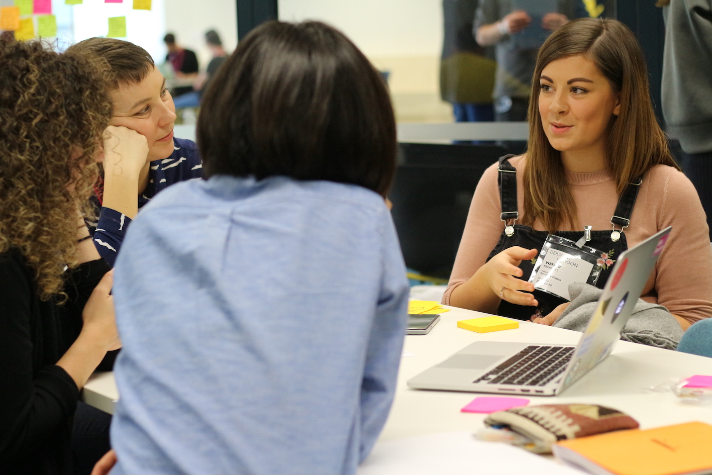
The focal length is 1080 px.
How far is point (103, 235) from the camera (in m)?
1.692
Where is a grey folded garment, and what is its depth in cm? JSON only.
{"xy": [637, 324], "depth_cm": 153.8}
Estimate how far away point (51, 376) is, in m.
1.277
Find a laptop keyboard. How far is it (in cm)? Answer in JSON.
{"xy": [530, 367], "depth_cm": 134.3}
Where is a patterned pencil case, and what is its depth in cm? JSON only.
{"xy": [557, 423], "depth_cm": 110.7}
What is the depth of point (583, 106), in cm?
189.7
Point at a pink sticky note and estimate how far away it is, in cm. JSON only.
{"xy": [493, 404], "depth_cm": 122.0}
